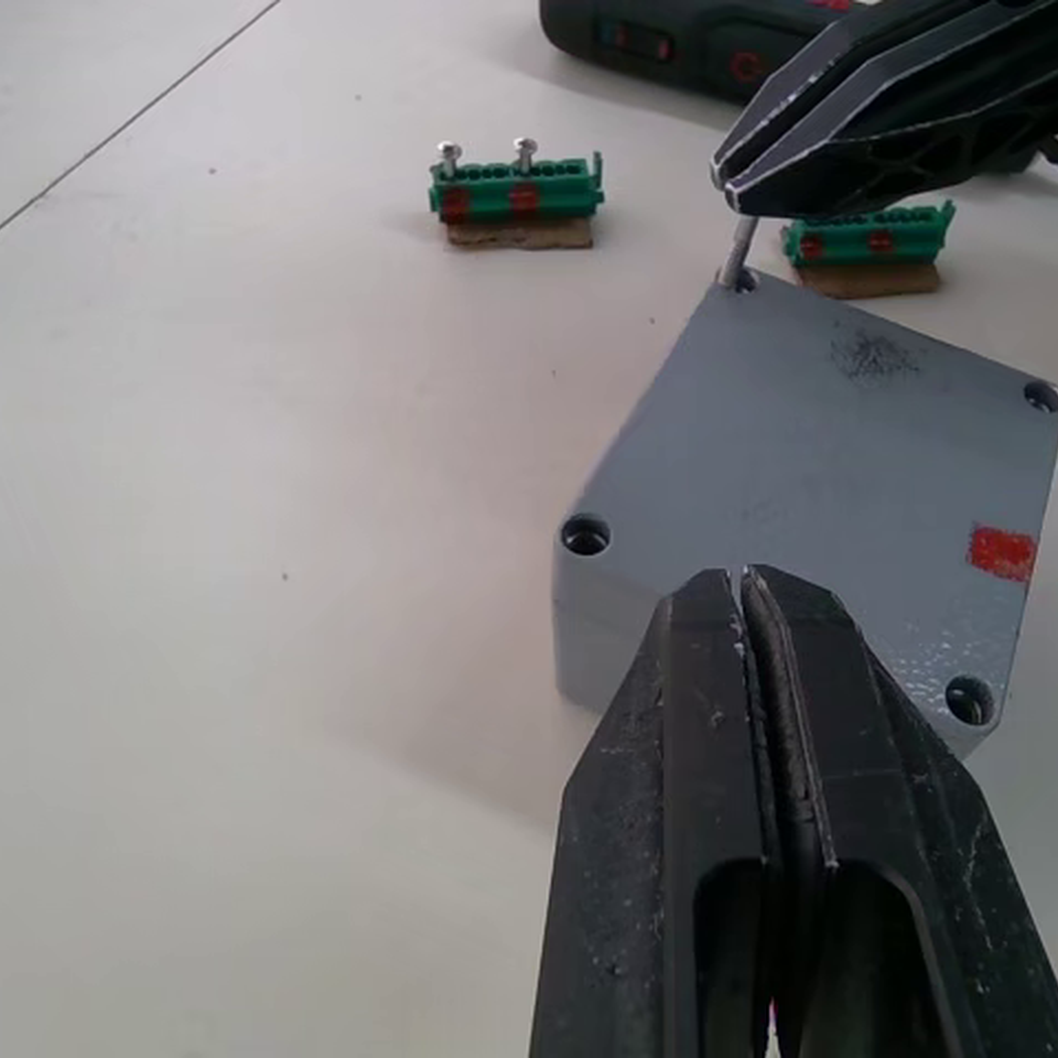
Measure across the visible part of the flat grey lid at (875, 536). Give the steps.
Real span ≈ 7.4 cm
Endpoints: (591, 473), (1032, 571)
Span in the image = sqrt((1032 - 591)^2 + (571 - 473)^2) = 452 px
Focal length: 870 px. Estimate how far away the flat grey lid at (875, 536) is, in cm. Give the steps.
Depth = focal length * real span / span in the image = 870 * 7.4 / 452 = 14.2 cm
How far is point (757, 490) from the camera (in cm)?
14.4
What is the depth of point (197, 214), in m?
0.242
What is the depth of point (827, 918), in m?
0.058
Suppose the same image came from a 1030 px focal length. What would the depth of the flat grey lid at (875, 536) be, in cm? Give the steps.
Depth = focal length * real span / span in the image = 1030 * 7.4 / 452 = 16.9 cm
